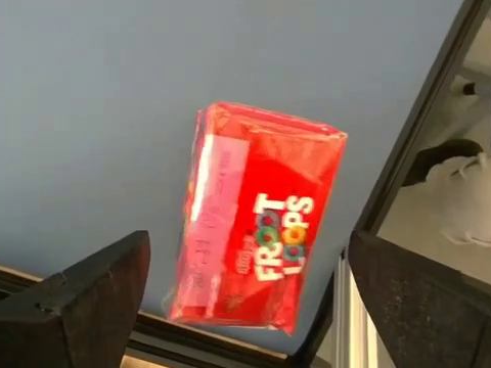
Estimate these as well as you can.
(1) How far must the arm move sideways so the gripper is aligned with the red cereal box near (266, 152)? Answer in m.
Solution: 0.003 to the right
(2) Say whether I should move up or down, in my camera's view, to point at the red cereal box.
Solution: up
